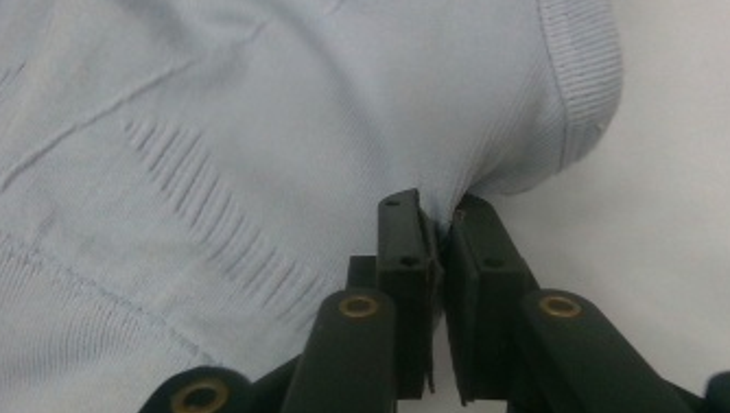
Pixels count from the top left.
* **measured depth of the pale blue shirt at 252,110 (m):** 0.13
* **measured depth of the spot at pixel 42,103 (m):** 0.17
* **measured depth of the spot at pixel 84,287 (m):** 0.13
* **measured depth of the spot at pixel 160,66 (m):** 0.15
* **measured depth of the spot at pixel 22,368 (m):** 0.13
* **measured depth of the spot at pixel 440,55 (m):** 0.10
